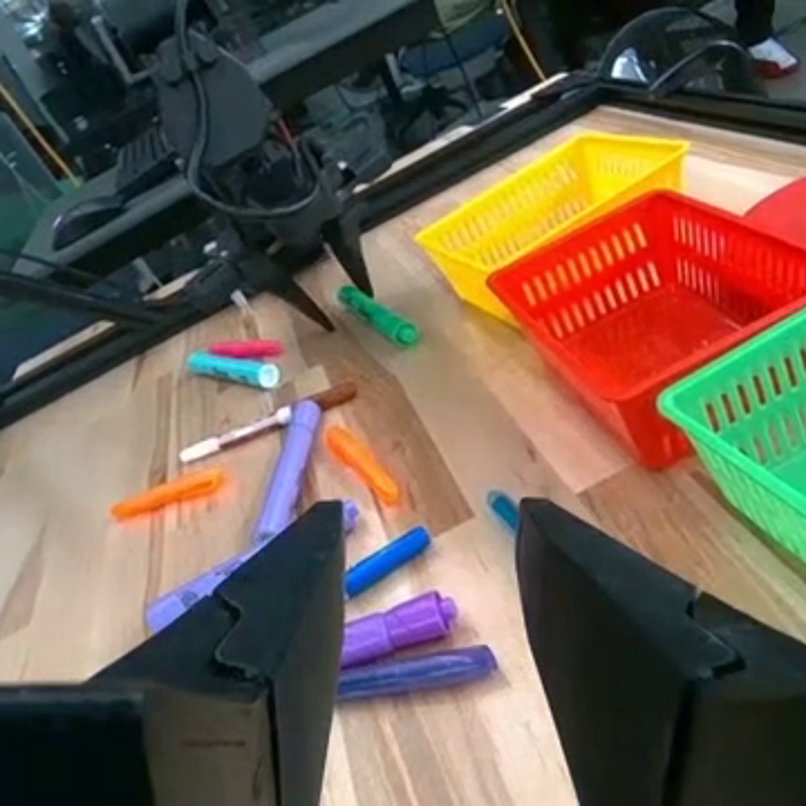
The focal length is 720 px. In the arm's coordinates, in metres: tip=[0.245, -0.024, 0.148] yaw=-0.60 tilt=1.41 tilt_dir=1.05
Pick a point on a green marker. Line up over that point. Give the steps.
Green marker: pixel (392, 325)
Going straight down, the gripper lands: below the picture
Error right in the picture ≈ -0.063 m
Error up in the picture ≈ 0.395 m
Picture right, in the arm's axes = (cos(yaw), sin(yaw)) = (cos(-0.60), sin(-0.60)) = (0.825, -0.565)
Picture up, in the arm's axes = (-sin(yaw), cos(yaw)) = (0.565, 0.825)
Move = error right × picture right + error up × picture up = -0.063 × (0.825, -0.565) + 0.395 × (0.565, 0.825) = (0.171, 0.361) m
Target = tip + move = (0.245, -0.024) + (0.171, 0.361) = (0.416, 0.337) m
Length of the move = √(0.171² + 0.361²) = 0.399 m
Lined up already (within 0.02 m)? 0.399 ≥ 0.02, so no
